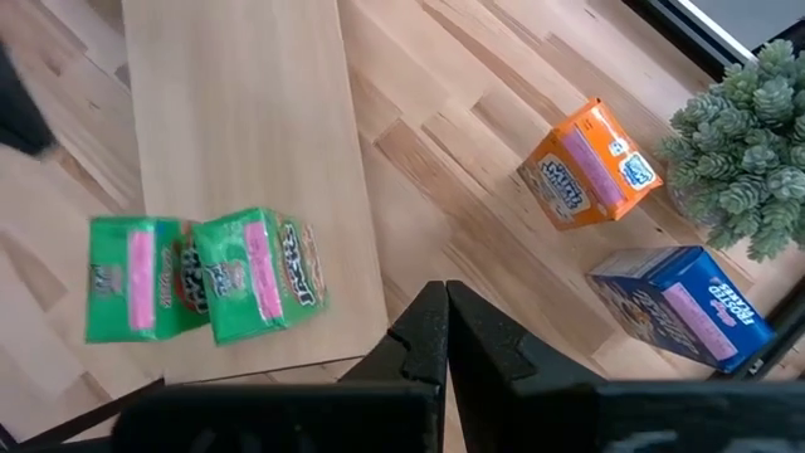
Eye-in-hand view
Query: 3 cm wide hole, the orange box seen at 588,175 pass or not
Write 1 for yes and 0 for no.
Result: 0
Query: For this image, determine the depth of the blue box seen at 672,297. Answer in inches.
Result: 10.3 in.
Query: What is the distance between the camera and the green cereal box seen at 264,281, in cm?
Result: 22.7 cm.
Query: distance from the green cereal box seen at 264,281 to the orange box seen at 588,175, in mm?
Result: 215 mm.
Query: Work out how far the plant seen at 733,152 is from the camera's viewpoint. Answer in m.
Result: 0.288 m.
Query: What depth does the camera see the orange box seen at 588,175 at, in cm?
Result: 27.3 cm.
